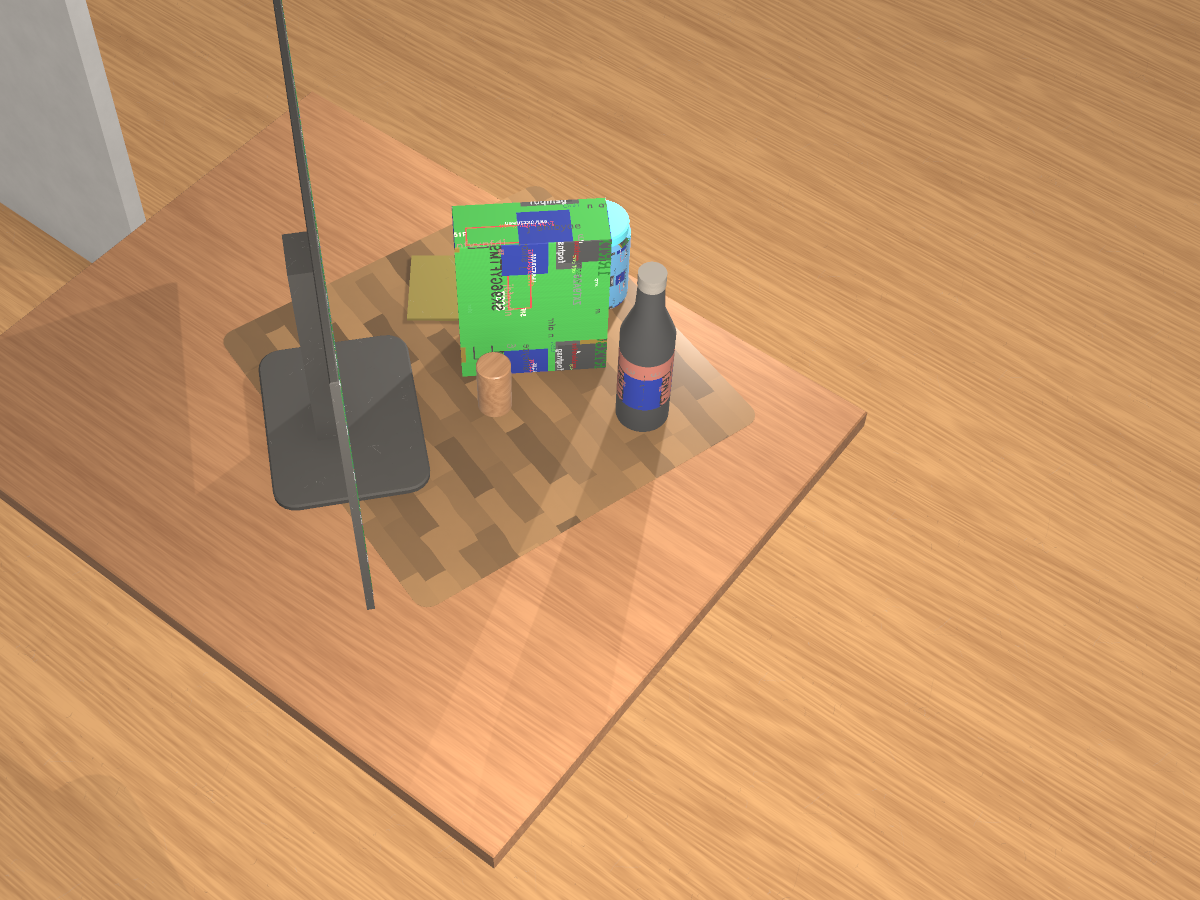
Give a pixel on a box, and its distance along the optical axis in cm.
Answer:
(533, 283), 180.6 cm

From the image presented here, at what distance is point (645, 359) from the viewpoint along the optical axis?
1.780 m

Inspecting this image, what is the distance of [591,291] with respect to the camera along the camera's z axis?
5.989ft

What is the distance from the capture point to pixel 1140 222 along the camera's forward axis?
124.90 inches

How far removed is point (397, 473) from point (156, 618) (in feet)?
3.105

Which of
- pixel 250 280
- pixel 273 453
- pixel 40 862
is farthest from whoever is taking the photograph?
pixel 40 862

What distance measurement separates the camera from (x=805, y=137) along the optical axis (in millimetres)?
3283

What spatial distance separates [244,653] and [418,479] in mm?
266

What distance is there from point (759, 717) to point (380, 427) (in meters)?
0.937

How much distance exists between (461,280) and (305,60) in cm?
174.9

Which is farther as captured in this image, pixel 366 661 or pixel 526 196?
pixel 526 196

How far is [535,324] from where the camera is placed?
1861mm

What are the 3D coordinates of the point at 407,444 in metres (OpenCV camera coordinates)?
(-0.211, -0.006, 1.853)

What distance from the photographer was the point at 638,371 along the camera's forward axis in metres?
1.798

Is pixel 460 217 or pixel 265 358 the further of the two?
pixel 265 358

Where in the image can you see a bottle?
(646, 354)

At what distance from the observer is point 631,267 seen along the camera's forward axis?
120.94 inches

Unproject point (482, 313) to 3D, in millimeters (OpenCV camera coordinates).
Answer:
(-128, -148, 1837)

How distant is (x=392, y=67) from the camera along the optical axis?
3369mm
